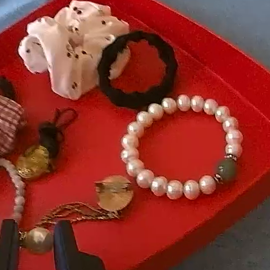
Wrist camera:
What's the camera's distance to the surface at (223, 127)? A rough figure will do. 18 centimeters
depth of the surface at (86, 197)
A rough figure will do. 17 centimeters
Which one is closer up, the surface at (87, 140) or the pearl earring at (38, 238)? the pearl earring at (38, 238)
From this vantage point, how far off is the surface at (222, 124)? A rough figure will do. 18 centimeters
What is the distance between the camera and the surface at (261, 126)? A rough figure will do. 17 centimeters
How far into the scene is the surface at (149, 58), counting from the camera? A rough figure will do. 23 centimeters
